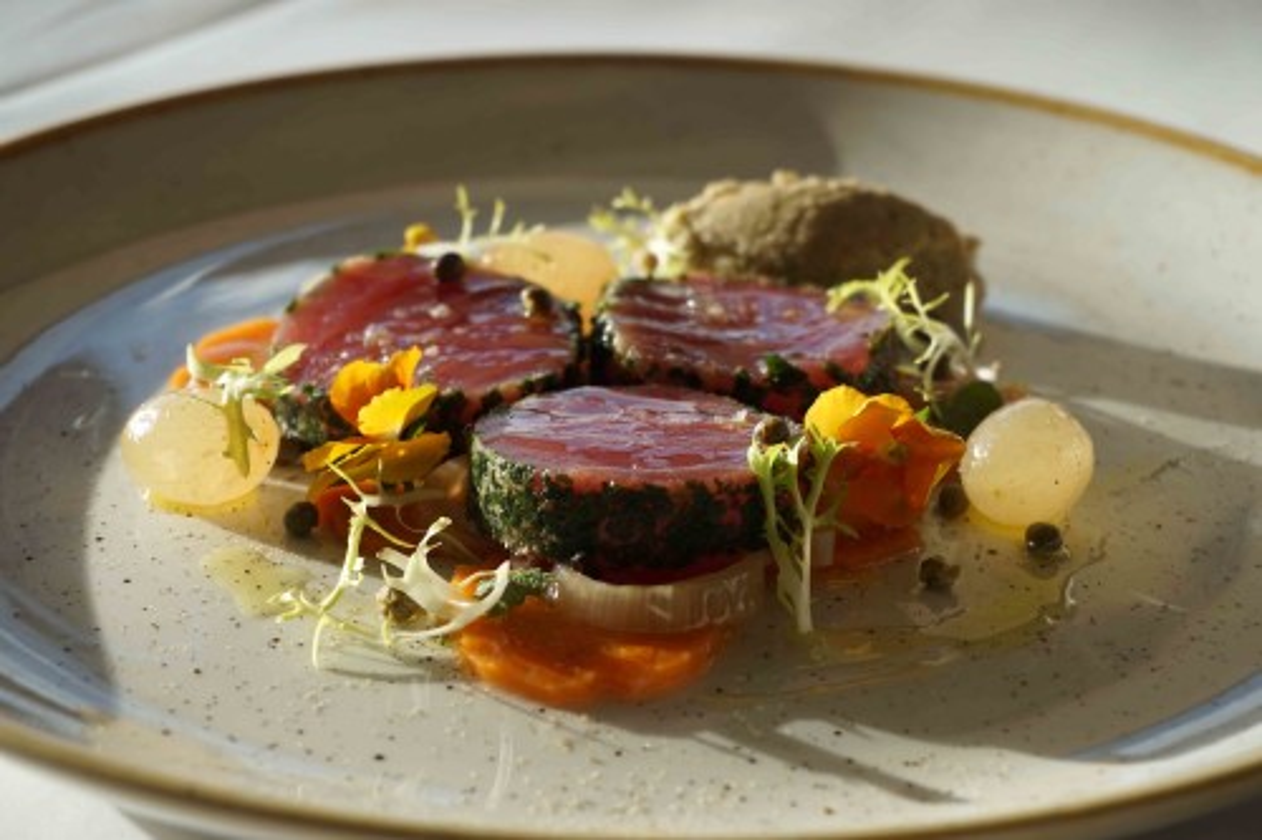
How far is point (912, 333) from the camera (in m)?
0.411
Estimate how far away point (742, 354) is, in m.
0.414
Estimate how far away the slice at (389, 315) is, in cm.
41.6
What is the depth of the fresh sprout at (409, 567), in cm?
35.9
